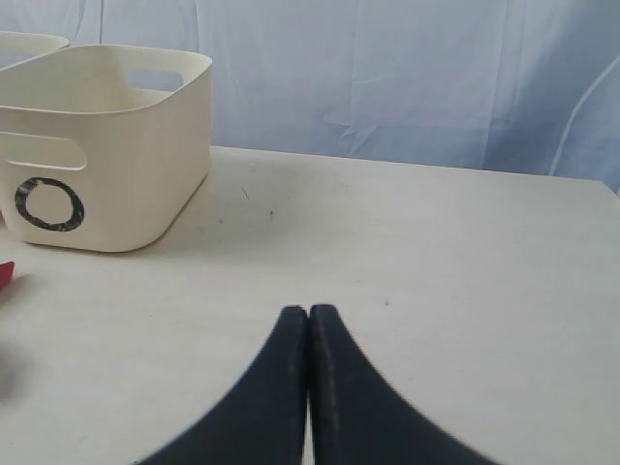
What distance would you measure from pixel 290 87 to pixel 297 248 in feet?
1.23

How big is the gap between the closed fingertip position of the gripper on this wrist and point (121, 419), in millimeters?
241

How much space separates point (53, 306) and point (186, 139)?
208 mm

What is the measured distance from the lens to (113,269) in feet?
1.43

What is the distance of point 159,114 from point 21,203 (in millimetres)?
150

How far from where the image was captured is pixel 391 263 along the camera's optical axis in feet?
1.55

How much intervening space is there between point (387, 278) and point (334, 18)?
0.43 meters

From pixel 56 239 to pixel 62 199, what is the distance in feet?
0.16

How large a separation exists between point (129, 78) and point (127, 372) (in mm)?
486

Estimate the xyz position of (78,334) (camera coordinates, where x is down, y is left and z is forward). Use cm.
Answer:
(9.2, 17.3, 36.4)

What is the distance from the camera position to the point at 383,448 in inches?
2.42

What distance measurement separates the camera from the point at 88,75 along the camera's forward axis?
1.943 ft

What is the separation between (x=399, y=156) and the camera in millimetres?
813

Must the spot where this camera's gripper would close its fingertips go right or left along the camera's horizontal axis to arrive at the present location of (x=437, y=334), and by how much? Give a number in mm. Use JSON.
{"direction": "right", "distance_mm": 105}

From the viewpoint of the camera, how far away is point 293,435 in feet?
0.21

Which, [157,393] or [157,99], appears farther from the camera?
[157,99]

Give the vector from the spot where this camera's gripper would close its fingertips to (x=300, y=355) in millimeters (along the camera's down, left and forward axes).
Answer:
(-5, 1, -29)

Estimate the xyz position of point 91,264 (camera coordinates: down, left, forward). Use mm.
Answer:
(48, 198, 438)

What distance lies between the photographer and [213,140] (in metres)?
0.85

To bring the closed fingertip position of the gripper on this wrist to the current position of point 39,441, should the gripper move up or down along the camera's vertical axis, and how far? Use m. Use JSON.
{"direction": "down", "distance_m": 0.106}

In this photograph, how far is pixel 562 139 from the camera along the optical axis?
2.534ft

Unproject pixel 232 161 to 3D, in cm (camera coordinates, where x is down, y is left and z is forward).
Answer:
(-7.1, 10.6, 66.6)

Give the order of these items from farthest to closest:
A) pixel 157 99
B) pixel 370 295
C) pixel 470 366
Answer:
pixel 157 99 → pixel 370 295 → pixel 470 366

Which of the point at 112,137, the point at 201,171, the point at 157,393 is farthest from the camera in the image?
the point at 201,171

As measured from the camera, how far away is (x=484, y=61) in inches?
28.13

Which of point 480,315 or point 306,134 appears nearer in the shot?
point 480,315

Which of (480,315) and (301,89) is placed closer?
(480,315)
